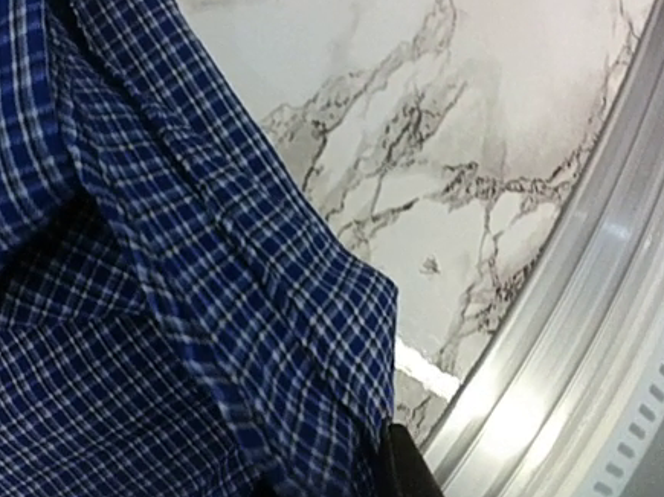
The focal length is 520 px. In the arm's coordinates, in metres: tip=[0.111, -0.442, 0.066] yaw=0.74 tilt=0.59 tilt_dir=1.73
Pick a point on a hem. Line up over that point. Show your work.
Hem: pixel (304, 415)
Going straight down, the gripper lands at: (282, 367)
Gap right in the picture ≈ -0.009 m (measured in the arm's xy plane; from this camera angle, the point appears right of the landing spot)
Gap up in the picture ≈ 0.010 m (measured in the arm's xy plane; from this camera angle, the point appears below the landing spot)
Picture right, in the arm's axes = (cos(yaw), sin(yaw)) = (cos(0.74), sin(0.74)) = (0.738, 0.674)
Picture up, in the arm's axes = (-sin(yaw), cos(yaw)) = (-0.674, 0.738)
Move = gap right × picture right + gap up × picture up = -0.009 × (0.738, 0.674) + 0.010 × (-0.674, 0.738) = (-0.013, 0.001) m
Goal = tip + move = (0.111, -0.442) + (-0.013, 0.001) = (0.098, -0.441) m
Length of the move = √((-0.013)² + 0.001²) = 0.013 m
Lined up before the move (within 0.02 m)? 0.013 < 0.02, so yes
